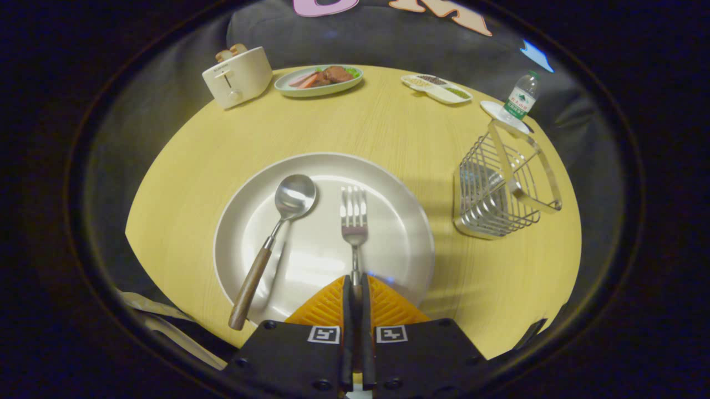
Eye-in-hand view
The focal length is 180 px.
The spoon at column 296, row 195 has a depth from the camera of 7.2 inches.
The estimated depth of the divided snack tray at column 437, row 88 from the camera is 12.0 inches.
From where the picture was taken, the white plate at column 400, row 221 is about 7.0 inches away.
Measured from the camera, the closer of pixel column 223, row 158 and the metal fork at column 354, row 221 is the metal fork at column 354, row 221.
Comparing pixel column 508, row 221 with pixel column 444, row 182, the object at greater depth is pixel column 444, row 182.
From the spoon at column 296, row 195 to pixel column 406, row 160 it is 5.8 inches.
Between pixel column 229, row 273 and pixel column 406, row 160, the one closer to the camera is pixel column 229, row 273.
